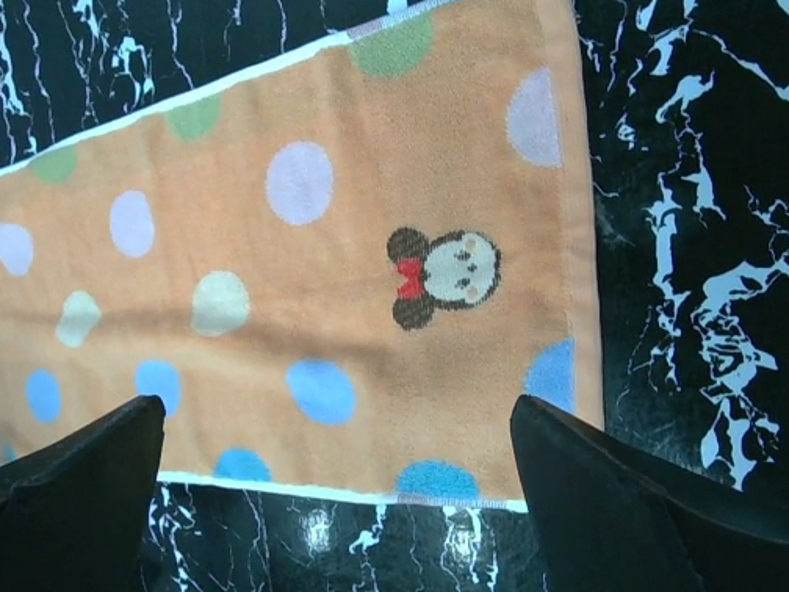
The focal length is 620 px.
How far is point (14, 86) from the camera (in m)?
0.450
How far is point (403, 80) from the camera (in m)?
0.294
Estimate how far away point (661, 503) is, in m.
0.083
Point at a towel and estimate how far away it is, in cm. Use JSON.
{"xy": [327, 249], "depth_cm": 32.9}
